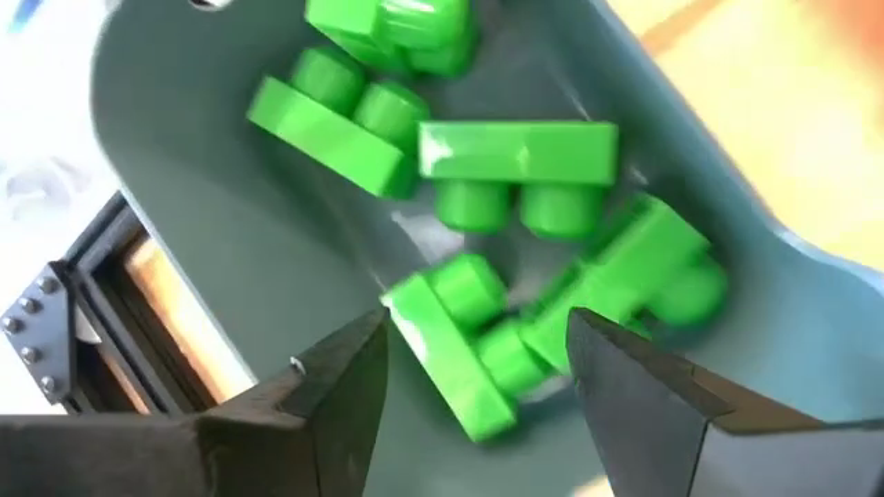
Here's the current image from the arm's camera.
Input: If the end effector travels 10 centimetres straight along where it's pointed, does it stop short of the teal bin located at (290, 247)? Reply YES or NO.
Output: NO.
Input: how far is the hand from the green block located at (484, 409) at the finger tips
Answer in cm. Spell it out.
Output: Seven centimetres.
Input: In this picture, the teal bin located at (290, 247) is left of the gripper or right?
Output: Left.
